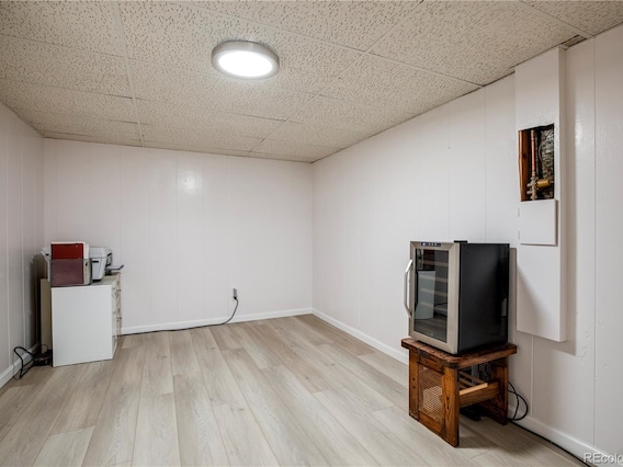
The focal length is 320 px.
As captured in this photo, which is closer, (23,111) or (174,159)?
(23,111)

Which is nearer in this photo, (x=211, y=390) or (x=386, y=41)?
(x=386, y=41)

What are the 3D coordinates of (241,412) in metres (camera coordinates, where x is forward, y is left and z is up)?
(2.28, 0.49, -1.26)

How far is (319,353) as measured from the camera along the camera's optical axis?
3396mm

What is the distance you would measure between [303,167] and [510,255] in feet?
11.0

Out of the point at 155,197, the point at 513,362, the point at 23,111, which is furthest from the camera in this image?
the point at 155,197

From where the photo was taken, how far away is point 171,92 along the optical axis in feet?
8.00

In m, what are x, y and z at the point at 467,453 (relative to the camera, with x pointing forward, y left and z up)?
(1.89, -0.89, -1.26)

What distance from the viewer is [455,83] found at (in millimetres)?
2360

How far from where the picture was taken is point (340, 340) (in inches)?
150

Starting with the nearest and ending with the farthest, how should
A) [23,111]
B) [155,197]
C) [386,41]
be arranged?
[386,41], [23,111], [155,197]

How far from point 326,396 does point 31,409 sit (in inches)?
83.8

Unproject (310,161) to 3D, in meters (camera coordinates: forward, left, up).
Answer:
(4.93, 0.01, 1.09)

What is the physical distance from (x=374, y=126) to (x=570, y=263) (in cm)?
204

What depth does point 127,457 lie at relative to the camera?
1.80 metres

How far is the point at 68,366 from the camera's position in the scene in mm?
3004

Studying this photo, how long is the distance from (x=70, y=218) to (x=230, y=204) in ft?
6.14

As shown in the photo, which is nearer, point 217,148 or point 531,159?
point 531,159

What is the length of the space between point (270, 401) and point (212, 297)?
2269 millimetres

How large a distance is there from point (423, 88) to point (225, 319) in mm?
3653

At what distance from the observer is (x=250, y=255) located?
15.2 ft

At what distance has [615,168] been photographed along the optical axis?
174 centimetres

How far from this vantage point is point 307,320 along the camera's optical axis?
463 cm
